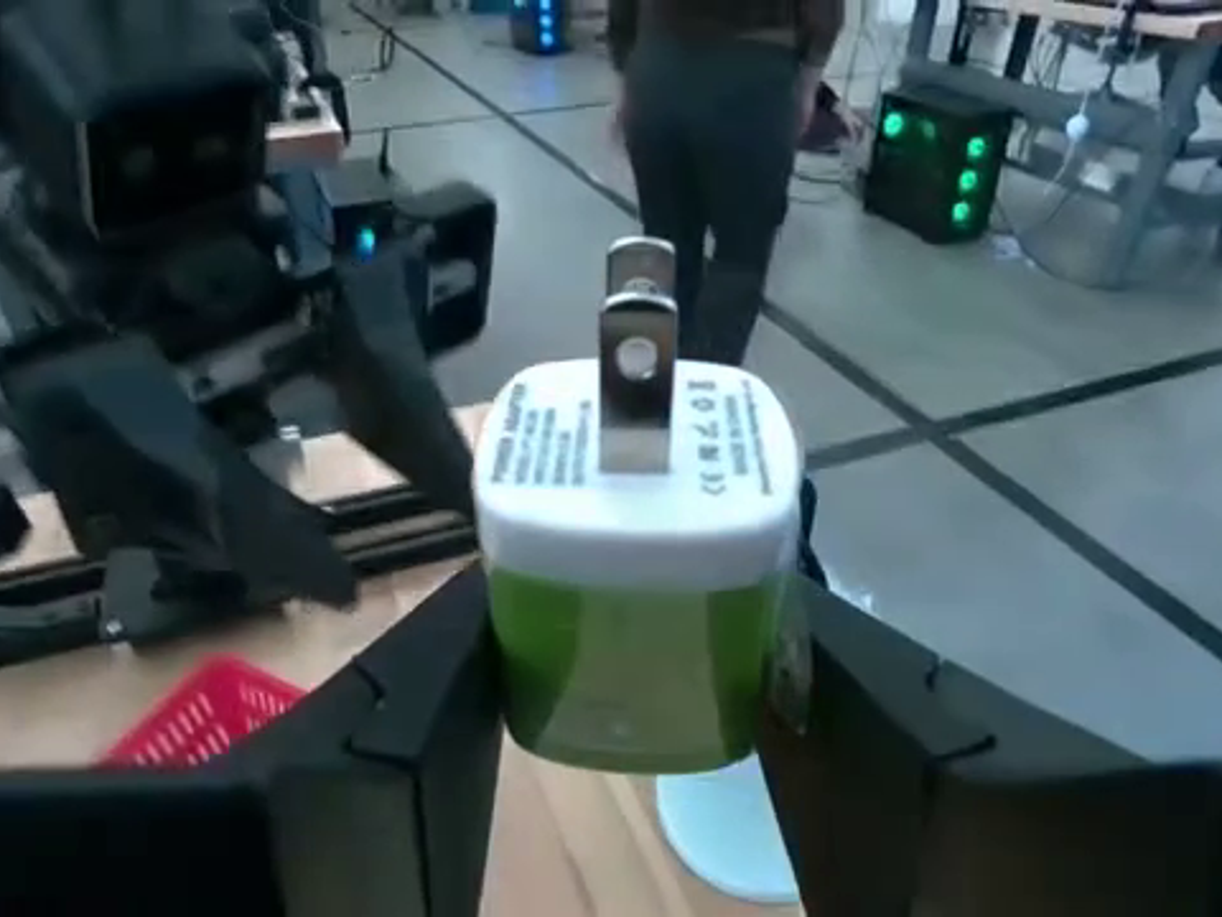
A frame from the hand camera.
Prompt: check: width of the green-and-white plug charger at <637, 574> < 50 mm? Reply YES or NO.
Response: YES

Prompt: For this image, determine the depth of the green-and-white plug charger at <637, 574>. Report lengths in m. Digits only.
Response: 0.073

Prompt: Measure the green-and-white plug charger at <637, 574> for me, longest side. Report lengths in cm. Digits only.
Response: 5.5

